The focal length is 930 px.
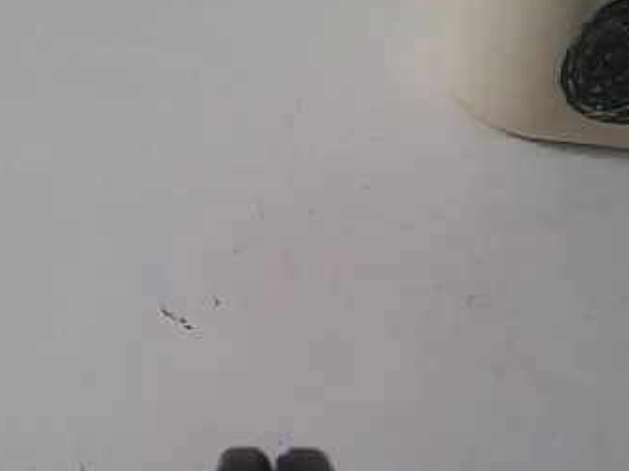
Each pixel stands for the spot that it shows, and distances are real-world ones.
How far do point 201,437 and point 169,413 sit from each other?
13 millimetres

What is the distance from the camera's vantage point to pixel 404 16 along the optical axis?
0.499 metres

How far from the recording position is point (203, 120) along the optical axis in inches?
15.93

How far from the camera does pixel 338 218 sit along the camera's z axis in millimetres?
362

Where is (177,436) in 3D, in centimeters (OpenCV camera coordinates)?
(-4.0, 5.9, 27.1)

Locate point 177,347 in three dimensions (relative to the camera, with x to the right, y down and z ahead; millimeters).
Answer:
(-45, 36, 299)

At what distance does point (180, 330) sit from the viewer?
0.305 meters

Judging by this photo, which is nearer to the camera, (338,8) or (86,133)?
(86,133)

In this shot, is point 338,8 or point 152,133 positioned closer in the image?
point 152,133

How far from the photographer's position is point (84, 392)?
28.0 cm

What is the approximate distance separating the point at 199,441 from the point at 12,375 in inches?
2.47

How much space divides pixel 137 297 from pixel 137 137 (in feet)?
0.322

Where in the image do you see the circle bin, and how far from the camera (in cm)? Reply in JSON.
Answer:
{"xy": [605, 27], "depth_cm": 37.2}

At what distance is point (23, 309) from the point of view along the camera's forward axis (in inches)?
11.93

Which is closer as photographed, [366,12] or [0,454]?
[0,454]

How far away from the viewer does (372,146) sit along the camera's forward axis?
40.3 cm

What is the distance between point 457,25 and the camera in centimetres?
41.4

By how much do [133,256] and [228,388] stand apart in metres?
0.070
